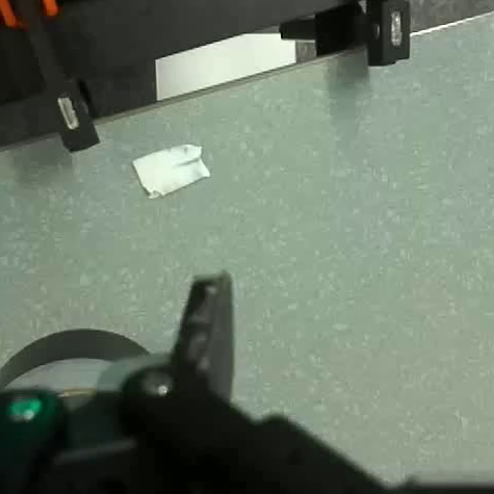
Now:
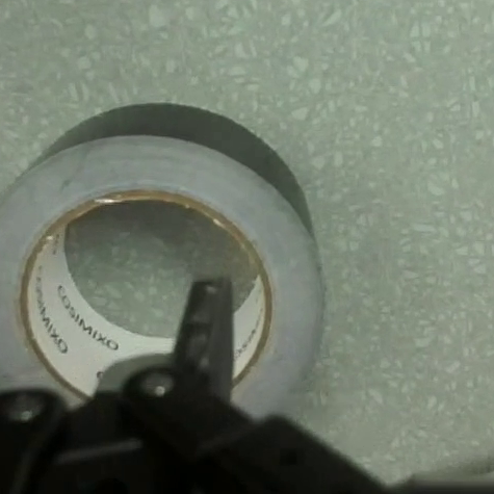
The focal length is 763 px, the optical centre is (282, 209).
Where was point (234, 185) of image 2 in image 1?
hidden
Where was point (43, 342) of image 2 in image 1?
hidden
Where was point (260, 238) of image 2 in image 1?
hidden
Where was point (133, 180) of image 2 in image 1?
[76, 382]
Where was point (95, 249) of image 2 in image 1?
hidden
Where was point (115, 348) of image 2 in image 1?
hidden
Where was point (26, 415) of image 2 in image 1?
on the gripper
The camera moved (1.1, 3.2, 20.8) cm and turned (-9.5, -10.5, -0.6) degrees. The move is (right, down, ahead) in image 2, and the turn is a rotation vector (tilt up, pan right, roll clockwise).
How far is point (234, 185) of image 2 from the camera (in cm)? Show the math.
In image 1: hidden, so can't triangulate
Depth ≈ 23.6 cm
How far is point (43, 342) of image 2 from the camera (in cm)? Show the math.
In image 1: hidden, so can't triangulate
Depth ≈ 26.3 cm
